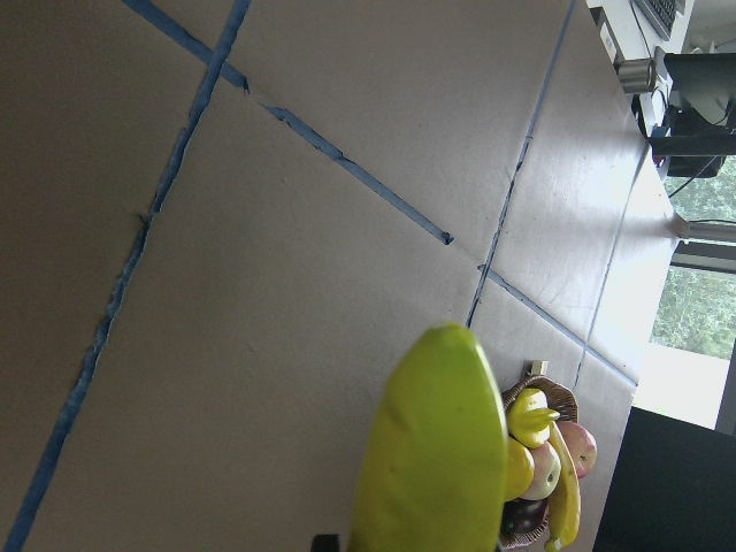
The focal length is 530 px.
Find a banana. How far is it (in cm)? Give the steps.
Location: (432, 476)
Edges: (371, 433), (506, 452)
Size in pixels = sqrt((506 - 371)^2 + (452 - 433)^2) = 136 px
Real size ≈ 3.6 cm
Distance from the camera = focal length * real size / size in pixels = 530 * 3.6 / 136 = 14.0 cm
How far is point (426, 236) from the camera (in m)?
0.53
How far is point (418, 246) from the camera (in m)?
0.53
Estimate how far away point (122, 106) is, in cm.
30.1
